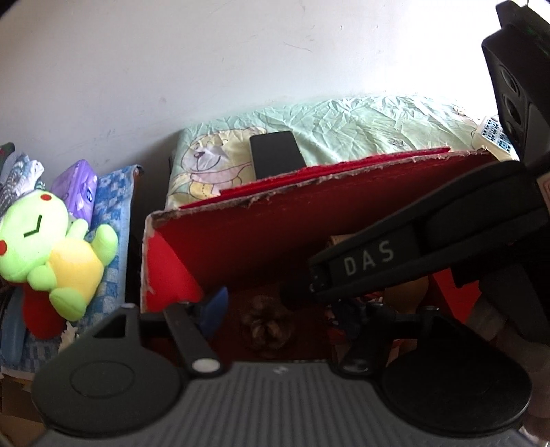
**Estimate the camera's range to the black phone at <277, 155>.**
371 mm

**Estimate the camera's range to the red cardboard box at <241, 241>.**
185 mm

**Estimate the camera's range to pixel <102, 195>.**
386 mm

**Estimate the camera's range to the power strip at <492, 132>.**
374 mm

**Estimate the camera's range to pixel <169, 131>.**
481 mm

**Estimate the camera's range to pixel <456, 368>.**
53 mm

